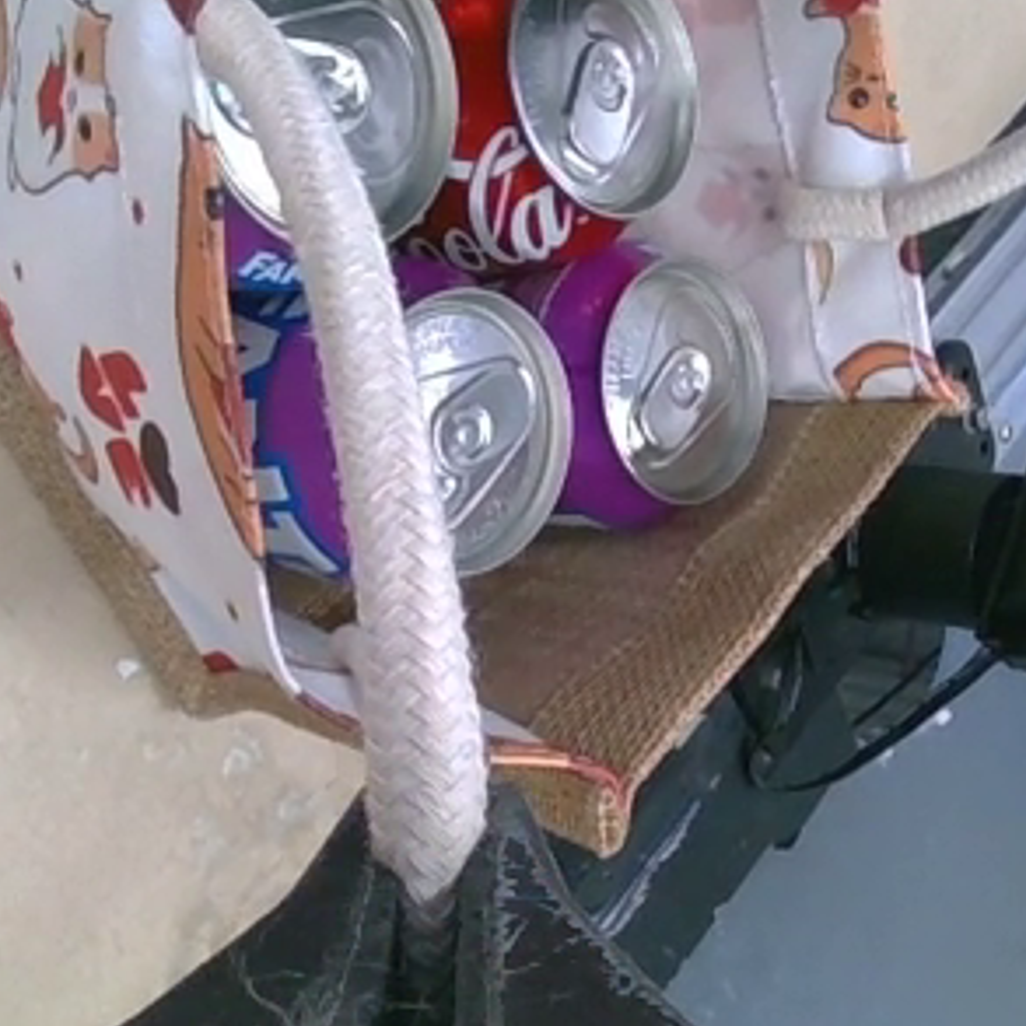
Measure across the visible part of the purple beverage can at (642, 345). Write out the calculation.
Actual size: about 5.6 cm
Endpoints: (620, 248), (680, 507)
Apparent size = sqrt((680 - 620)^2 + (507 - 248)^2) = 266 px
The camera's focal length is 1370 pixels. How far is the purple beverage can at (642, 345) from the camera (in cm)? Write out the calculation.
Distance = focal length * actual size / apparent size = 1370 * 5.6 / 266 = 28.8 cm
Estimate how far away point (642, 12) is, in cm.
26.6
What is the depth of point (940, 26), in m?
0.567
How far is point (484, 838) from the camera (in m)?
0.120
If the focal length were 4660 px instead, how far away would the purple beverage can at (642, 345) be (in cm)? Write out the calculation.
Distance = focal length * actual size / apparent size = 4660 * 5.6 / 266 = 98.1 cm
